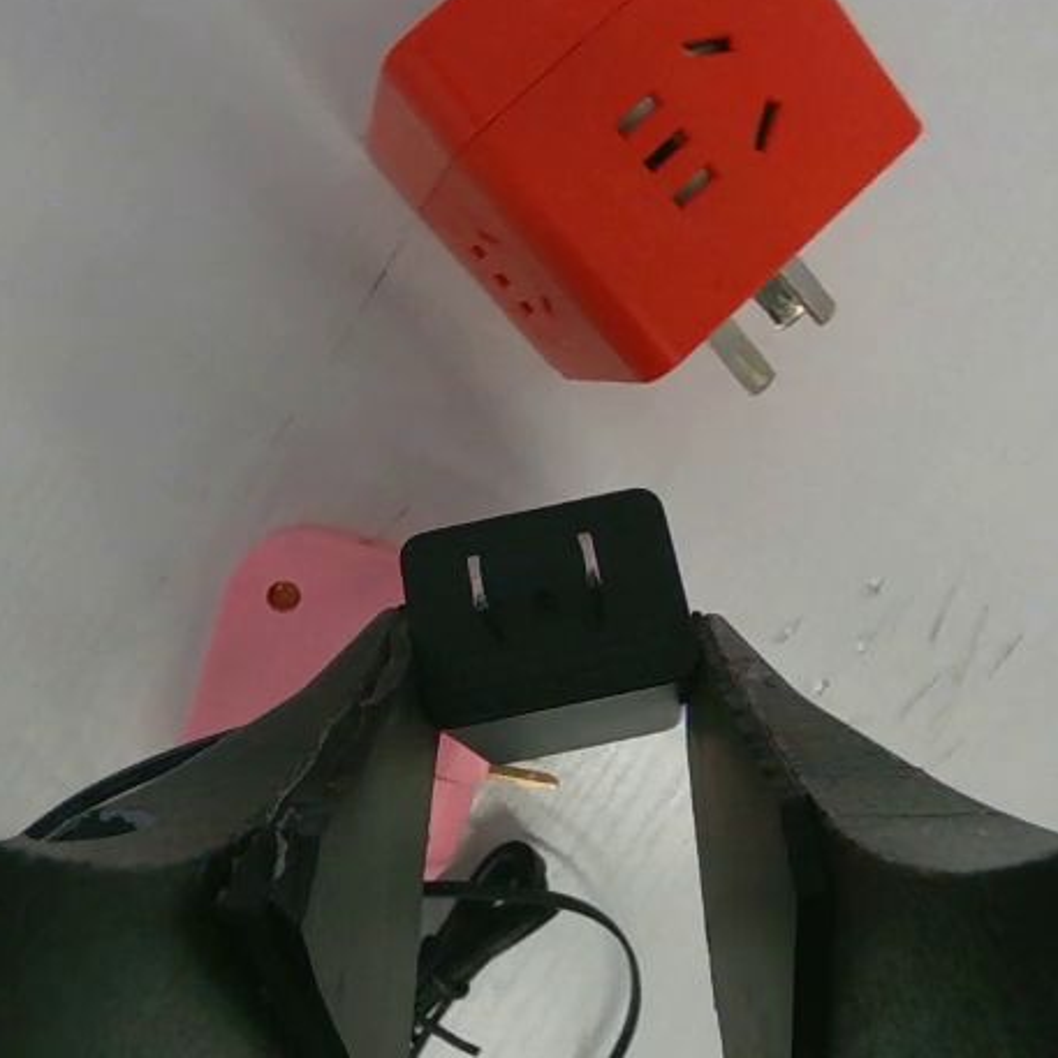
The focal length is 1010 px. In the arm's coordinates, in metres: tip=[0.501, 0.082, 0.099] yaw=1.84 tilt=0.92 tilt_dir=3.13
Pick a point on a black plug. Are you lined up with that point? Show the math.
Black plug: at (547, 619)
Going straight down, the gripper lands at: (567, 633)
Error right in the picture ~ -0.010 m
Error up in the picture ~ 0.005 m
Picture right, in the arm's axes = (cos(yaw), sin(yaw)) = (cos(1.84), sin(1.84)) = (-0.266, 0.964)
Picture up, in the arm's axes = (-sin(yaw), cos(yaw)) = (-0.964, -0.266)
Move = error right * picture right + error up * picture up = -0.010 * (-0.266, 0.964) + 0.005 * (-0.964, -0.266) = (-0.002, -0.011) m
Target = tip + move = (0.501, 0.082) + (-0.002, -0.011) = (0.499, 0.071) m
Distance to move = sqrt((-0.002)**2 + (-0.011)**2) = 0.011 m
Lined up (within 0.02 m)? 0.011 < 0.02, so yes
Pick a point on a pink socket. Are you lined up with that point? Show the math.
Pink socket: at (276, 637)
Going straight down, the gripper lands at: (567, 633)
Error right in the picture ~ -0.039 m
Error up in the picture ~ -0.007 m
Picture right, in the arm's axes = (cos(yaw), sin(yaw)) = (cos(1.84), sin(1.84)) = (-0.266, 0.964)
Picture up, in the arm's axes = (-sin(yaw), cos(yaw)) = (-0.964, -0.266)
Move = error right * picture right + error up * picture up = -0.039 * (-0.266, 0.964) + (-0.007) * (-0.964, -0.266) = (0.017, -0.036) m
Target = tip + move = (0.501, 0.082) + (0.017, -0.036) = (0.518, 0.046) m
Distance to move = sqrt(0.017**2 + (-0.036)**2) = 0.040 m
Lined up (within 0.02 m)? 0.040 >= 0.02, so no
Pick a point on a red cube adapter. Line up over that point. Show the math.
Red cube adapter: at (635, 156)
Going straight down, the gripper lands at: (567, 633)
Error right in the picture ~ 0.008 m
Error up in the picture ~ 0.069 m
Picture right, in the arm's axes = (cos(yaw), sin(yaw)) = (cos(1.84), sin(1.84)) = (-0.266, 0.964)
Picture up, in the arm's axes = (-sin(yaw), cos(yaw)) = (-0.964, -0.266)
Move = error right * picture right + error up * picture up = 0.008 * (-0.266, 0.964) + 0.069 * (-0.964, -0.266) = (-0.069, -0.011) m
Target = tip + move = (0.501, 0.082) + (-0.069, -0.011) = (0.432, 0.071) m
Distance to move = sqrt((-0.069)**2 + (-0.011)**2) = 0.070 m
Lined up already (within 0.02 m)? 0.070 >= 0.02, so no
